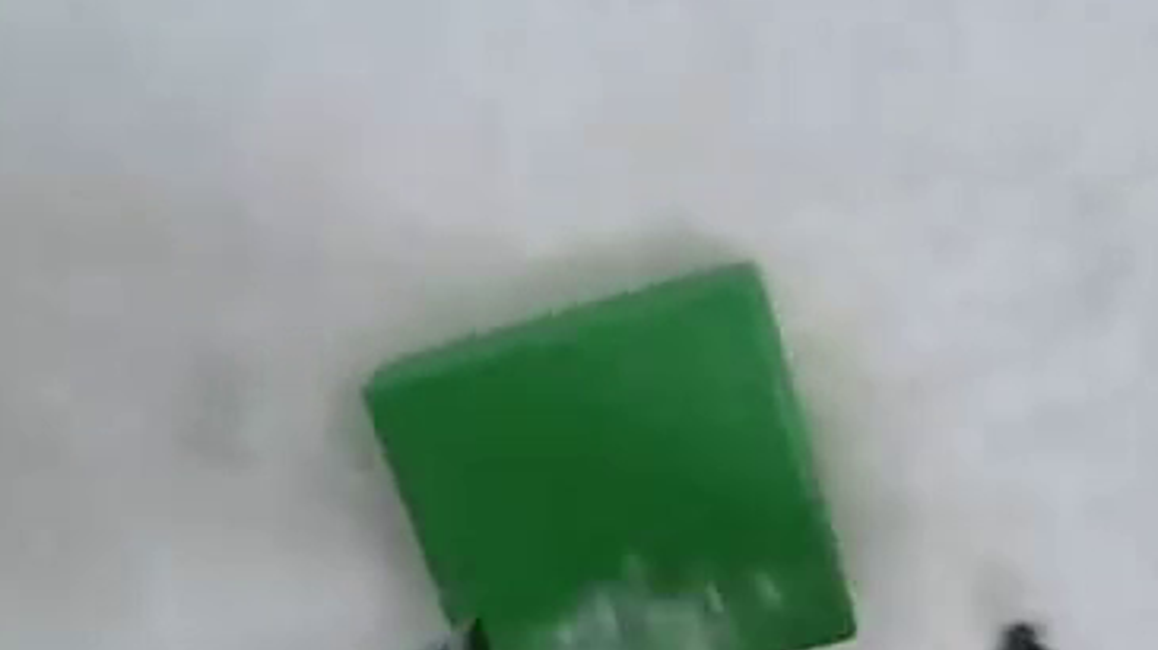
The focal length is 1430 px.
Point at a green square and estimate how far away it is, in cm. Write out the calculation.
Location: (610, 486)
Edges: (424, 557), (810, 443)
Span in the image = √((810 − 424)² + (557 − 443)²) = 402 px
True span ≈ 3.6 cm
Distance from the camera = focal length × true span ÷ span in the image = 1430 × 3.6 ÷ 402 = 12.8 cm
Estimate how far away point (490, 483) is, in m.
0.128
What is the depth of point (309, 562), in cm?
13.9
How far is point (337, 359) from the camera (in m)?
0.132
